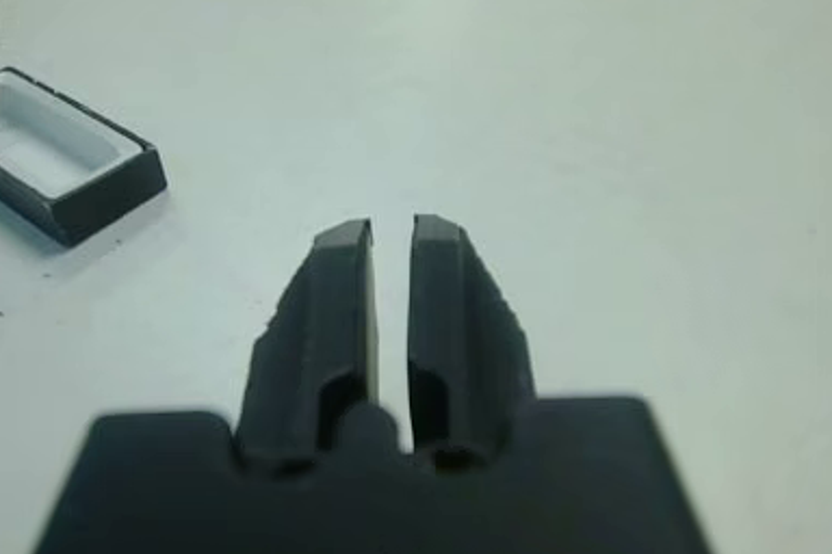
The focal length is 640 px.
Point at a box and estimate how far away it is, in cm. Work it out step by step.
Location: (59, 163)
Edge pixels: (3, 199), (73, 100)
Apparent span = sqrt((73 - 3)^2 + (199 - 100)^2) = 121 px
True span ≈ 5.3 cm
Distance from the camera = focal length * true span / apparent span = 640 * 5.3 / 121 = 28.0 cm
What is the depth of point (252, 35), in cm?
37.7
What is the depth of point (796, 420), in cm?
20.2
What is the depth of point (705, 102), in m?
0.329
